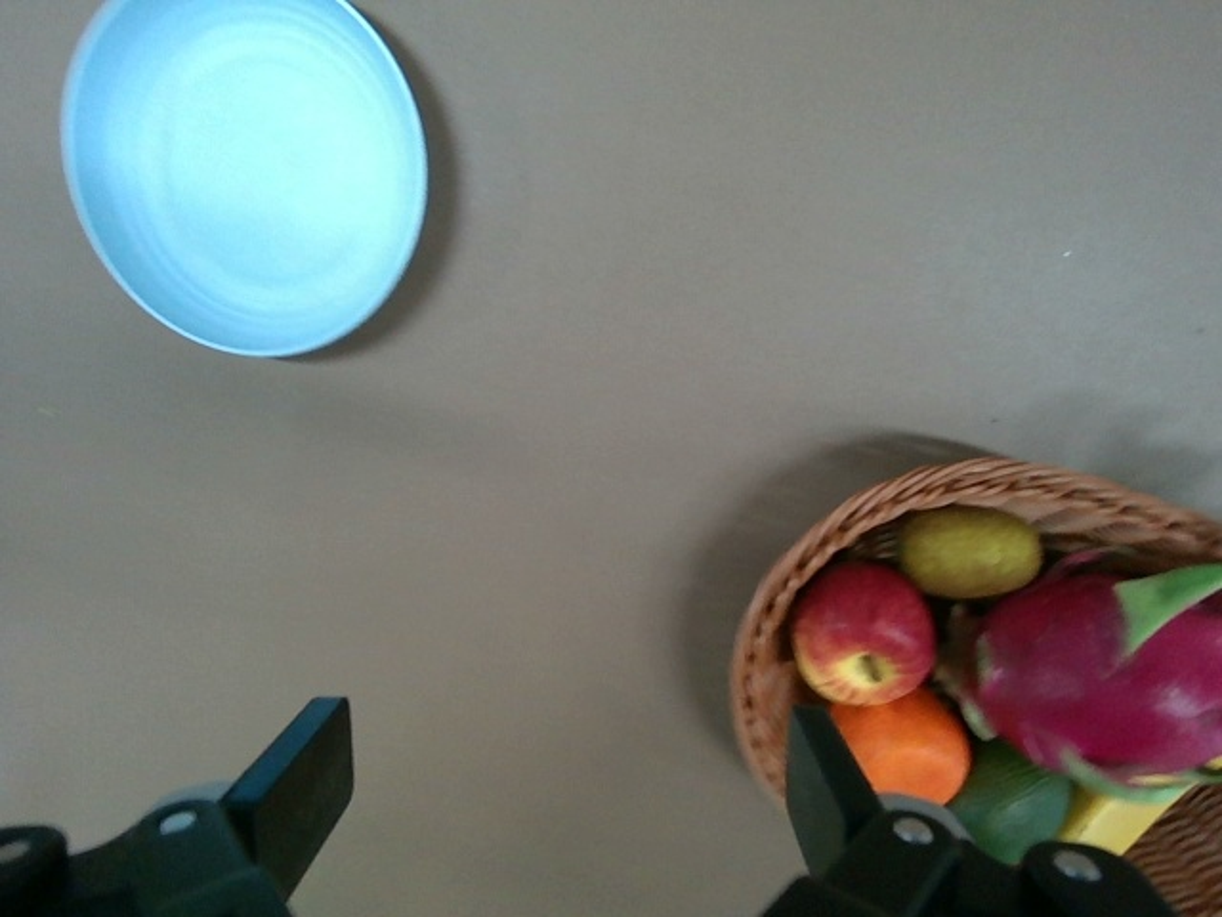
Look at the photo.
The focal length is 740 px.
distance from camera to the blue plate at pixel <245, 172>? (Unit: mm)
The depth is 405 millimeters.
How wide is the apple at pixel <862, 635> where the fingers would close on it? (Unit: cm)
Maybe 7.1 centimeters.
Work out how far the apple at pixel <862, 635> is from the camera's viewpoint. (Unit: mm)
Roughly 361 millimeters.
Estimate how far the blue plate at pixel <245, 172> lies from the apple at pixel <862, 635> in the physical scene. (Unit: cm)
That's roughly 40.9 centimeters.
